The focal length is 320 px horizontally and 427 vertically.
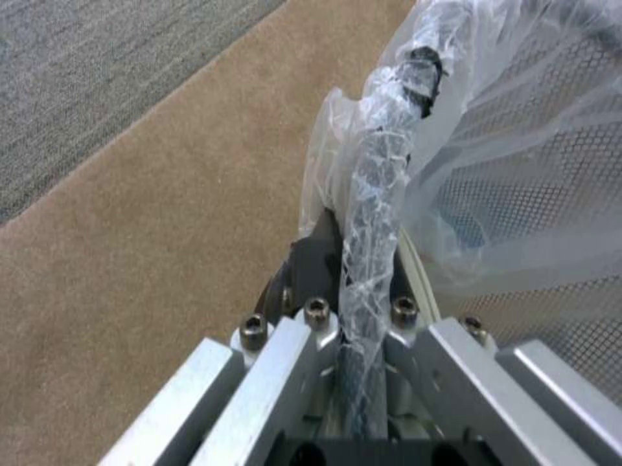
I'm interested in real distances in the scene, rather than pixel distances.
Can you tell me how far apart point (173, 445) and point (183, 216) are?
425 mm

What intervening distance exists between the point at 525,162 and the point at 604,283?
6.9 centimetres

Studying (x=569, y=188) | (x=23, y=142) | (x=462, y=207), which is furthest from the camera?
(x=23, y=142)

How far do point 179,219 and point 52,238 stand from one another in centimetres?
15.2

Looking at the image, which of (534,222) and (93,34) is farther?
(93,34)

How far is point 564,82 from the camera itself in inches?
6.32

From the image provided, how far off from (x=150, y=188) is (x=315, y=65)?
374 mm

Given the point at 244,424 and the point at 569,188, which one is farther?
the point at 569,188

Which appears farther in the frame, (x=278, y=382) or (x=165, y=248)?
(x=165, y=248)

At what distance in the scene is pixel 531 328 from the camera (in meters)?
0.218

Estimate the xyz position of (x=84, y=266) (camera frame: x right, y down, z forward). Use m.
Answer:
(-0.290, 0.031, 0.394)

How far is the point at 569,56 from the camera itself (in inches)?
6.02

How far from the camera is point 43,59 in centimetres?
48.2

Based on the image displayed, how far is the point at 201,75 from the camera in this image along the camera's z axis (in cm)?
55.4

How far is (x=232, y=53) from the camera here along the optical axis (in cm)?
59.3

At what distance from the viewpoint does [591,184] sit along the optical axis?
0.175m

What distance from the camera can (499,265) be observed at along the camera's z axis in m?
0.225

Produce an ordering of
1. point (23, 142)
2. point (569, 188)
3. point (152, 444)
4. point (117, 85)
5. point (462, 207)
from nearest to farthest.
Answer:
point (152, 444) < point (569, 188) < point (462, 207) < point (23, 142) < point (117, 85)

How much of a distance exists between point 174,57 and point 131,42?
7.3 cm

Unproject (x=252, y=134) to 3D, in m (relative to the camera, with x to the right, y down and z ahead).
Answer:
(-0.105, -0.129, 0.541)

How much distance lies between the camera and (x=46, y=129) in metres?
0.447

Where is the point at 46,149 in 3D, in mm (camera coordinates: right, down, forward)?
(-375, -90, 437)

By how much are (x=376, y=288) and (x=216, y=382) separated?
0.051 metres
